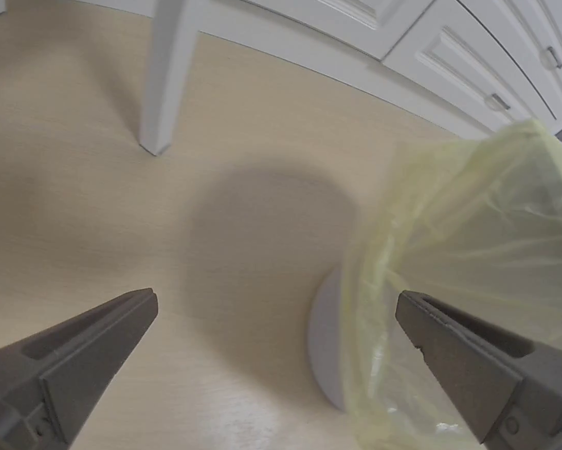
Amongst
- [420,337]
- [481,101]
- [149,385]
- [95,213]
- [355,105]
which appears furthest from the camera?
[481,101]

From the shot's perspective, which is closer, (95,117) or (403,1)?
(95,117)

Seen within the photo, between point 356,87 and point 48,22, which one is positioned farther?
point 356,87

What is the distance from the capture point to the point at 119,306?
8.0 centimetres

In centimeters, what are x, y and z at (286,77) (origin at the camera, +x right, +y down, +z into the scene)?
(1.0, -25.0, 41.0)

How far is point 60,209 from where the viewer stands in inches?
7.72

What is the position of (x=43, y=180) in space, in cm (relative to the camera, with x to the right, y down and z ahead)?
(-21.9, -2.9, 19.3)

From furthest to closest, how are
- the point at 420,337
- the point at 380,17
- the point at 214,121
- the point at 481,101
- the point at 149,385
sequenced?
1. the point at 481,101
2. the point at 380,17
3. the point at 214,121
4. the point at 149,385
5. the point at 420,337

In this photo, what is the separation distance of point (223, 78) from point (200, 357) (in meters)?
0.35

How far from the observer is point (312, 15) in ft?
1.11

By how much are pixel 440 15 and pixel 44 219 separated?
618 mm

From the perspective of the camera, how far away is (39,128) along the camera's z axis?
0.657 ft

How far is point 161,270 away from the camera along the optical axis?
0.739ft

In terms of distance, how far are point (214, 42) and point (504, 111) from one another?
2.533 feet

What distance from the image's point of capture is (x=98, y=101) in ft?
0.79

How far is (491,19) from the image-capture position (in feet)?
1.04

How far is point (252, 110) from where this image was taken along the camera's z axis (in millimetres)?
344

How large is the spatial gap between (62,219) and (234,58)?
0.34 metres

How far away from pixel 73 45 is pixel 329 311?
458 millimetres

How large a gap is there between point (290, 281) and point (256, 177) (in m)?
0.12

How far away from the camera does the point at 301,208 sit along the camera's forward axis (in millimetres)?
322

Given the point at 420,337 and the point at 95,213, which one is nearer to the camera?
the point at 420,337

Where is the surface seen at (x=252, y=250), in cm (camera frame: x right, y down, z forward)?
(-2.8, 2.6, 27.3)
